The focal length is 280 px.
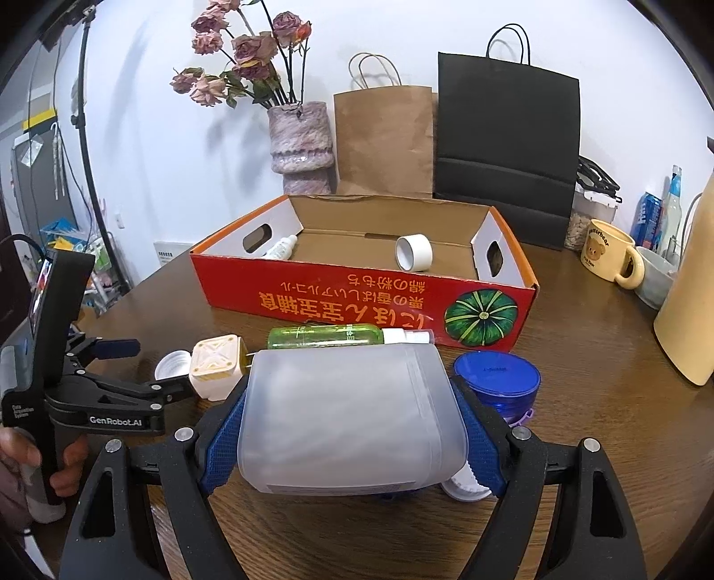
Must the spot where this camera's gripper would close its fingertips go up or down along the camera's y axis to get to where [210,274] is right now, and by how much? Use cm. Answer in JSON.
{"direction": "up", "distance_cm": 6.6}

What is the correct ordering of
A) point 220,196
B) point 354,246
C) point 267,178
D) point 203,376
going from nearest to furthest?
point 203,376 → point 354,246 → point 267,178 → point 220,196

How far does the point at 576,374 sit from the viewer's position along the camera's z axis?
0.180 m

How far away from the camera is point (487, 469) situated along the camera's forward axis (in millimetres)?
65

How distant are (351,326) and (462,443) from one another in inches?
5.32

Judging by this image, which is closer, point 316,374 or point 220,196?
point 316,374

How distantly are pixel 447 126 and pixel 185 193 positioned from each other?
2.815 feet

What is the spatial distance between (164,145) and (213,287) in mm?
867

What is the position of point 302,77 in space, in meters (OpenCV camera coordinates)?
(-0.112, -0.501, 0.451)

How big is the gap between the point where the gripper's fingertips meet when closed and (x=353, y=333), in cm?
7.4

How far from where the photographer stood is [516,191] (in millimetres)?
372

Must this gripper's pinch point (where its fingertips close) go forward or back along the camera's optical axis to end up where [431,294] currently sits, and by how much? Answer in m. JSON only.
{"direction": "forward", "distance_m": 0.067}

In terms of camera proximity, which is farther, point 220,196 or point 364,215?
point 220,196

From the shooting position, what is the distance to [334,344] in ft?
0.653

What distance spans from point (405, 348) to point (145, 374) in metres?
0.250

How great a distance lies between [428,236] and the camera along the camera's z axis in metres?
0.395

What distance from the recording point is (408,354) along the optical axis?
4.35 inches

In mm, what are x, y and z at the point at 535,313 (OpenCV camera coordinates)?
(201, 12, 253)

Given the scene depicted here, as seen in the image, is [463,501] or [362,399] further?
[463,501]

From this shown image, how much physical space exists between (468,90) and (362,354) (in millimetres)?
451

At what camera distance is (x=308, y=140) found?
0.453 meters

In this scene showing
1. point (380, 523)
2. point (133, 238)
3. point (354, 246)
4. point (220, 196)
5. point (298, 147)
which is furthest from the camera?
point (133, 238)

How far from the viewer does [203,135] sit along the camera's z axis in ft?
2.060

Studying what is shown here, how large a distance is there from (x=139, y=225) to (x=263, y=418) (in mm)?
1408

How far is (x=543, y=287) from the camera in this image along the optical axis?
0.963ft

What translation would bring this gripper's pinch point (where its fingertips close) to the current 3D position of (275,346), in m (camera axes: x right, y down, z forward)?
(-0.059, -0.004, 0.068)

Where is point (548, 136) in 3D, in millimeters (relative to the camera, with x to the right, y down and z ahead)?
(314, -268, 296)
